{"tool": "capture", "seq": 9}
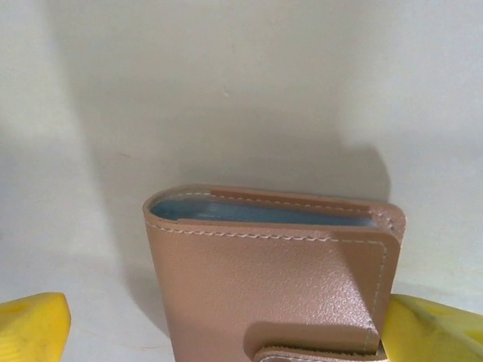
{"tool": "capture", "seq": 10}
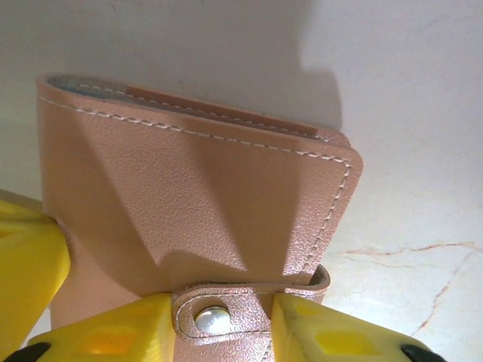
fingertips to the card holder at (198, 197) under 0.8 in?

Nope.

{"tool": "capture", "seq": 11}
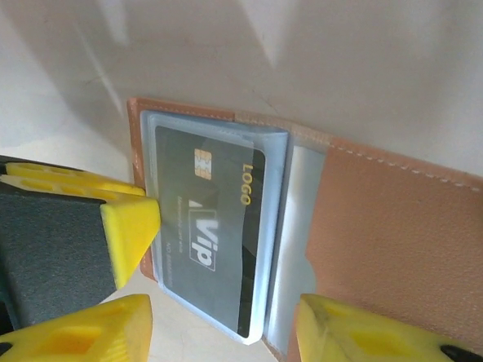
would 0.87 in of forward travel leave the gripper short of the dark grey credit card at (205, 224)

Yep.

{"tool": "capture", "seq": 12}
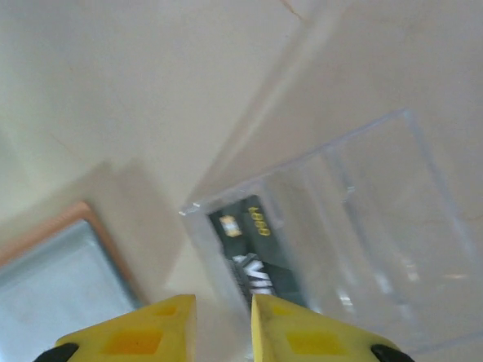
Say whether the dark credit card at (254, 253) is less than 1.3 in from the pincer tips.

Nope.

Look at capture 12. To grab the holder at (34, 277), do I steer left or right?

left

